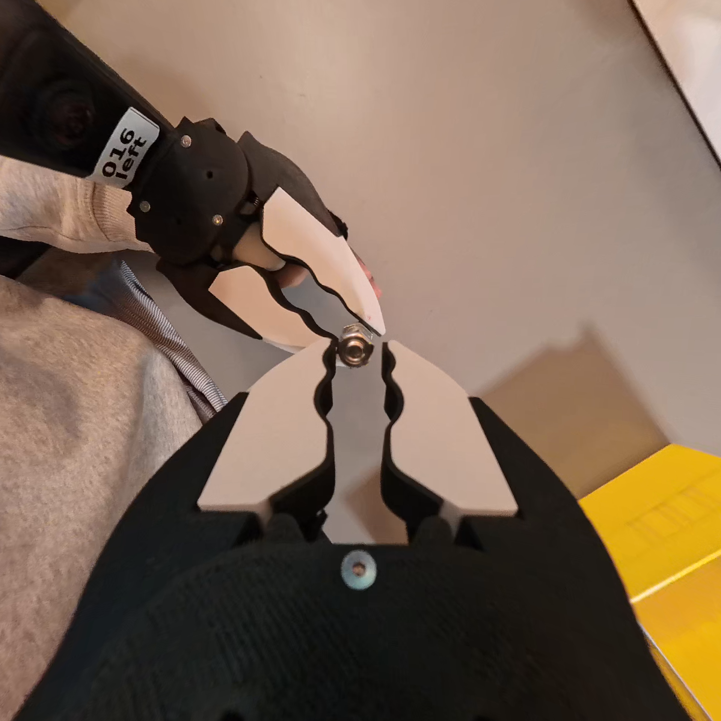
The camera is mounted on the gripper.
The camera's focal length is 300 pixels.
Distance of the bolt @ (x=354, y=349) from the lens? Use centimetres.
About 14.0 centimetres
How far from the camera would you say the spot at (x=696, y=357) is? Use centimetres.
About 27.6 centimetres
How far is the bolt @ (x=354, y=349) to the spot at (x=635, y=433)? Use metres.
About 0.312 metres
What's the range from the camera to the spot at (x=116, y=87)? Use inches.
About 4.5 inches
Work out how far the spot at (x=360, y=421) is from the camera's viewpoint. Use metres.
About 0.301 metres
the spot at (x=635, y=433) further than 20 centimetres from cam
Yes
